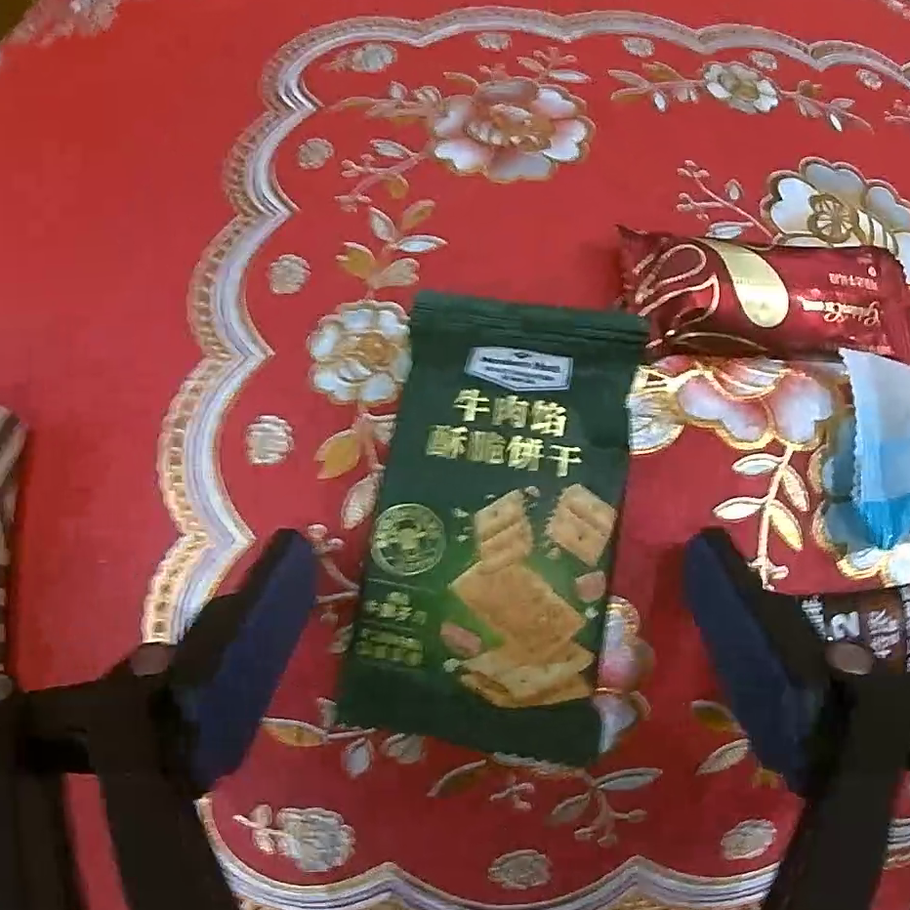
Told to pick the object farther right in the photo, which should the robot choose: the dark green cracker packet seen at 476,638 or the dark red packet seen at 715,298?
The dark red packet.
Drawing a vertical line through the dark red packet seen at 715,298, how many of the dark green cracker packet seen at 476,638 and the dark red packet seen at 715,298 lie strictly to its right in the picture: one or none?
None.
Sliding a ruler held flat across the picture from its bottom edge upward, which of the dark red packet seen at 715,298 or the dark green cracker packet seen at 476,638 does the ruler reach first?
The dark green cracker packet.
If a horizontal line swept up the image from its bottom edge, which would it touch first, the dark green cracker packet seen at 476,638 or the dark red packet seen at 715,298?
The dark green cracker packet.
